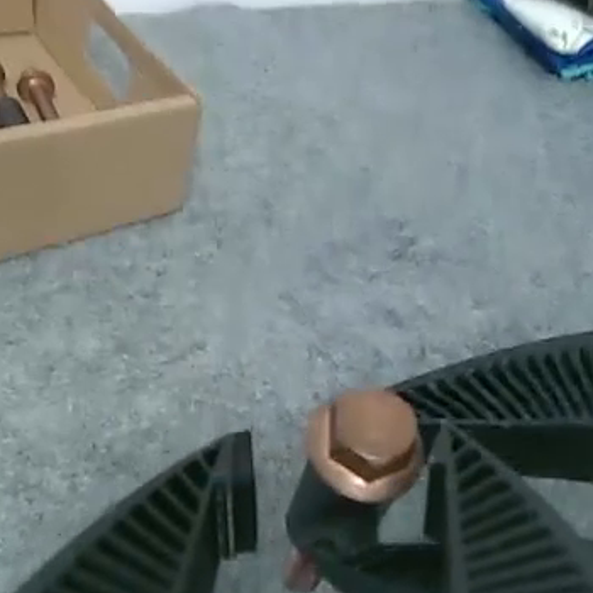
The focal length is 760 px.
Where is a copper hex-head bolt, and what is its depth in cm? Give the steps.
Pixel: (363, 441)
Opposite edges: (353, 392), (376, 502)
Size in pixels = √((376 - 353)² + (502 - 392)²) = 112 px
True size ≈ 2.0 cm
Distance from the camera = focal length · true size / size in pixels = 760 · 2.0 / 112 = 13.6 cm
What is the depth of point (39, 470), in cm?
29.0
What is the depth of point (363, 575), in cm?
14.0
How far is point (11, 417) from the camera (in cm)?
30.2
